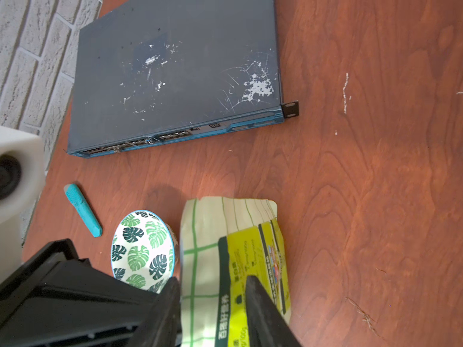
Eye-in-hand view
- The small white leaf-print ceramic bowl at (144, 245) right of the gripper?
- nope
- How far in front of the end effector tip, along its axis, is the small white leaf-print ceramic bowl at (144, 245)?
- approximately 19.9cm
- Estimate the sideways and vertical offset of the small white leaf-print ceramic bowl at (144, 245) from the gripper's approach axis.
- left: 12.6cm, down: 17.2cm
